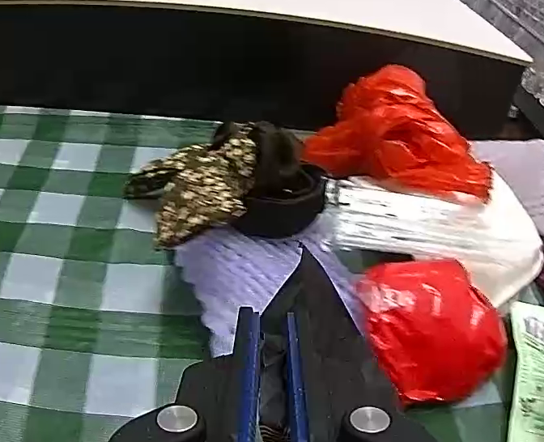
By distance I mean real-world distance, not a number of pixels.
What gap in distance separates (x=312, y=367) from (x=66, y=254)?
0.686ft

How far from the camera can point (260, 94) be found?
37.0 centimetres

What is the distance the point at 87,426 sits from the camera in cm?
19.3

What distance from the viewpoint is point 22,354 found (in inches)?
8.35

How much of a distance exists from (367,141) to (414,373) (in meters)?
0.15

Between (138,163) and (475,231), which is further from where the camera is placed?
(138,163)

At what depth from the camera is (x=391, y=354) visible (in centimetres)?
21.8

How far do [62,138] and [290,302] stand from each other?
278 millimetres

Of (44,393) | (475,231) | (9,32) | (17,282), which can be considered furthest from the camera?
(9,32)

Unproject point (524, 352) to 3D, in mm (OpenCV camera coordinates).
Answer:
(133, 71, 232)

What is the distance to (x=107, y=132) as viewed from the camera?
0.36 metres

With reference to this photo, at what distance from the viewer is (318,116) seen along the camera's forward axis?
0.38 m

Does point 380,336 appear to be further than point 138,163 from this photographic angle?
No

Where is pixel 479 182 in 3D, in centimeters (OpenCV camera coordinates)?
(11.8, -2.1, 26.5)

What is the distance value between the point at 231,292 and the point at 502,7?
139.1 cm

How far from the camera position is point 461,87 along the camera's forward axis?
371mm

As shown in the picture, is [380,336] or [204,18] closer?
[380,336]

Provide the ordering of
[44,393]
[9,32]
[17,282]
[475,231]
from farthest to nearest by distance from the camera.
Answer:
[9,32] → [475,231] → [17,282] → [44,393]

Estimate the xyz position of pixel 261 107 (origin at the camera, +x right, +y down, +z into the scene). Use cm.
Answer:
(-0.8, -8.7, 37.7)

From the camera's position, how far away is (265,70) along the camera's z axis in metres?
0.36

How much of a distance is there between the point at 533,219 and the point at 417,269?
0.391 feet

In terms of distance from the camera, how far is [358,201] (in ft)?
0.87

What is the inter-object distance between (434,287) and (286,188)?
0.10m
